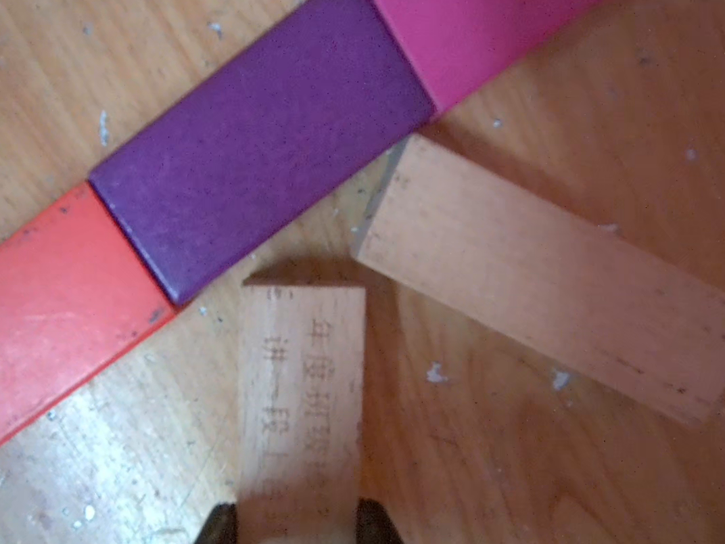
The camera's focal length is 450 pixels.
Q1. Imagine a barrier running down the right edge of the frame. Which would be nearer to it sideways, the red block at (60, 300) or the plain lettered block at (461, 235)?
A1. the plain lettered block

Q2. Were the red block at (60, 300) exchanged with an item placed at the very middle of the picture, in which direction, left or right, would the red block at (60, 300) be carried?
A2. right

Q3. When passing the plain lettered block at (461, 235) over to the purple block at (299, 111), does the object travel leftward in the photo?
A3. yes

